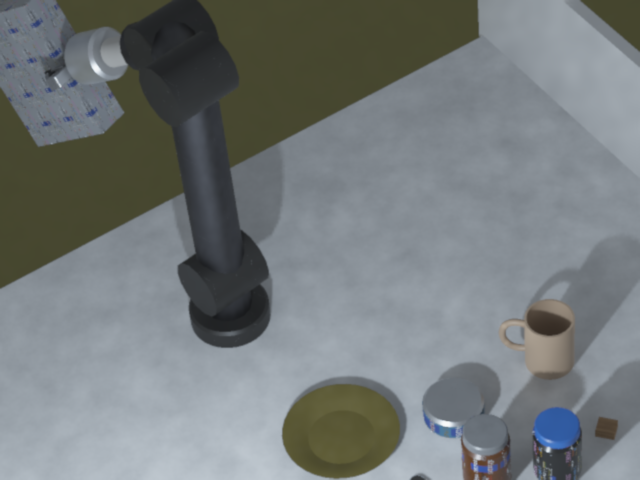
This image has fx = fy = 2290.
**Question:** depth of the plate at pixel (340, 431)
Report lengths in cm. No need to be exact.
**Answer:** about 316 centimetres

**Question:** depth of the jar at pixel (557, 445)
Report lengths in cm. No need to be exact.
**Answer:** about 300 centimetres

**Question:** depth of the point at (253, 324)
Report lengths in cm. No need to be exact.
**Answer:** about 326 centimetres

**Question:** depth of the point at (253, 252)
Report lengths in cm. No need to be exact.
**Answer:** about 321 centimetres

